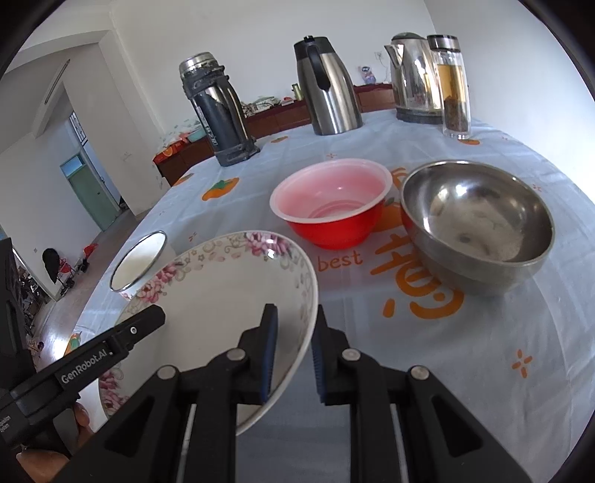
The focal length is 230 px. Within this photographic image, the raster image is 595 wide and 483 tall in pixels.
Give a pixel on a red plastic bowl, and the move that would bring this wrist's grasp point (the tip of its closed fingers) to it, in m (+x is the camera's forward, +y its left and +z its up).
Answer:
(331, 204), offset (0.114, -0.043, 0.091)

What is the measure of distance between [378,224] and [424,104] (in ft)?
1.442

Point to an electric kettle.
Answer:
(413, 78)

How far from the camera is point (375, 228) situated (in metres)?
0.213

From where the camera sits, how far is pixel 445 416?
0.045 metres

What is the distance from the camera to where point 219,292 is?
0.179 metres

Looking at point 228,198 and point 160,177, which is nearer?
point 228,198

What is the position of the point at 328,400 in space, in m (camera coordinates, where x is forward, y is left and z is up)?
(0.065, -0.013, -0.049)

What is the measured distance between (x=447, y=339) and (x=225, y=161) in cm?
60.1

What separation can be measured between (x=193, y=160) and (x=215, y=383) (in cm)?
268.4

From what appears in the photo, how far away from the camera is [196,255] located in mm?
195

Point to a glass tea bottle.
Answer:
(452,86)

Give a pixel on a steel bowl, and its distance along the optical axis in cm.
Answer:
[476,223], 14.9 cm

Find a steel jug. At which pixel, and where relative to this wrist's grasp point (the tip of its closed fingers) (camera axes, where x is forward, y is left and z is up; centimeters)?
(327, 86), offset (25.3, -7.7, 39.4)

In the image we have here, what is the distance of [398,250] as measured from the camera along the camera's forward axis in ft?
0.605

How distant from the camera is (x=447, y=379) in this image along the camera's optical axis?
0.098m

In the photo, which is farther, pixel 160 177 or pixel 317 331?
pixel 160 177

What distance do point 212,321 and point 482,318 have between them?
19.9 cm

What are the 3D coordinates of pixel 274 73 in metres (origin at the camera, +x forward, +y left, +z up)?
(1.865, 0.175, 1.927)

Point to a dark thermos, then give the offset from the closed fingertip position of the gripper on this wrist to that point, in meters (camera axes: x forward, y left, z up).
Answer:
(218, 112), offset (0.333, 0.181, 0.388)

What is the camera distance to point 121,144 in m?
2.440

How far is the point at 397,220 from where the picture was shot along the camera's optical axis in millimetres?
211

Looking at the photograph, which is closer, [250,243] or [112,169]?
[250,243]
